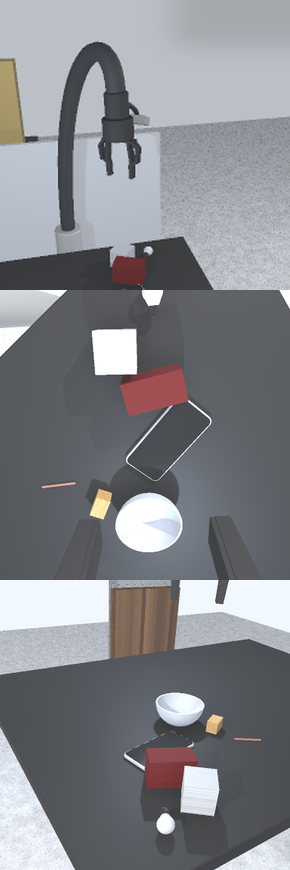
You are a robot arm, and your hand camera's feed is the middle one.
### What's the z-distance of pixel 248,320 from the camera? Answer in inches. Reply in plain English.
The depth is 15.4 inches.

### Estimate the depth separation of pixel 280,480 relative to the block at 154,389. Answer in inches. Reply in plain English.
The gap is 4.7 inches.

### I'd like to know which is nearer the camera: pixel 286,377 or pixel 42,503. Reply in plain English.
pixel 286,377

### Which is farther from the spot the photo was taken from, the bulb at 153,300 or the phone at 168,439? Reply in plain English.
The phone lies farther out.

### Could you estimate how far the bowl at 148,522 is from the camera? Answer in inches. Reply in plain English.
Somewhere near 20.3 inches.

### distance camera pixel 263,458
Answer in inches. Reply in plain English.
Around 18.6 inches.

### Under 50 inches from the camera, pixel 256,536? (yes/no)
yes

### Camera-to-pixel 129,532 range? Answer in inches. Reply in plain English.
Roughly 19.6 inches.

